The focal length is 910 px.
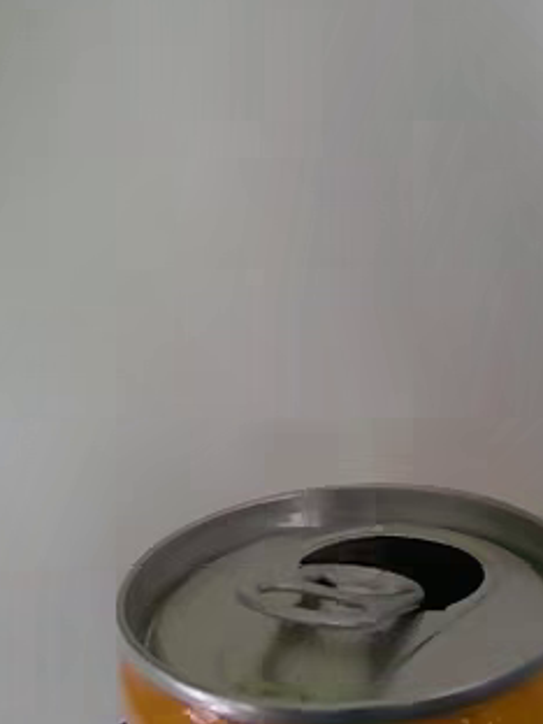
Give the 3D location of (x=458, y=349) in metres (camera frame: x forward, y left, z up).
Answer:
(0.160, -0.033, 0.002)

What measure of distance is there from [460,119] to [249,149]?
0.133 ft

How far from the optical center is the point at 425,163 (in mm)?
163

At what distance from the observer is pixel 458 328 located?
0.160 m

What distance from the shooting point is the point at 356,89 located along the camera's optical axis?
0.551 feet

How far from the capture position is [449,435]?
0.525ft

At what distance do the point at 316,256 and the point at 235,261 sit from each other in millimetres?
17

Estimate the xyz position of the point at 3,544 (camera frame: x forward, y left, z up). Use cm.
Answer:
(19.8, 5.6, -3.9)

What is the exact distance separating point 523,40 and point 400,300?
49mm

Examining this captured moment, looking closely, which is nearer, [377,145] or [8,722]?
[377,145]

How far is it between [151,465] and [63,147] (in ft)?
0.220

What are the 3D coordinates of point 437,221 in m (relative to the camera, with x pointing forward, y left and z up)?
(0.161, -0.030, 0.025)

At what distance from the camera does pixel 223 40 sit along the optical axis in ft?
0.586

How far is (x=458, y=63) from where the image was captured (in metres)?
0.160

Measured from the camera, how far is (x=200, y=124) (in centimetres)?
18.1

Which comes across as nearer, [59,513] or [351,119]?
[351,119]

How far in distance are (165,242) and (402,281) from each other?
1.92 inches

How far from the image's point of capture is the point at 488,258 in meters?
0.158

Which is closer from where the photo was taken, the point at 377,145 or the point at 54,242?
the point at 377,145

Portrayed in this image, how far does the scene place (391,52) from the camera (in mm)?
165
